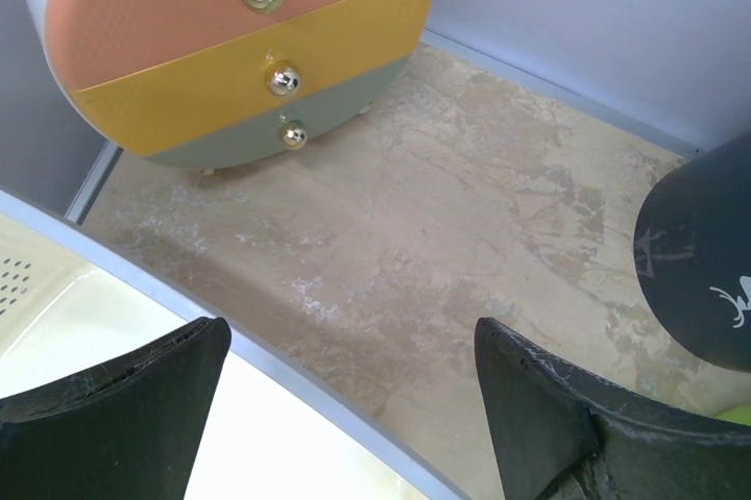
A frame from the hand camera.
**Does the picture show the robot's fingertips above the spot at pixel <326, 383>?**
yes

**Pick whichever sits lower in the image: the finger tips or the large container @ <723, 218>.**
the finger tips

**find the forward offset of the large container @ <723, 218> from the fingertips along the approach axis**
168 mm

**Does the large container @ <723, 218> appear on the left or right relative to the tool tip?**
right

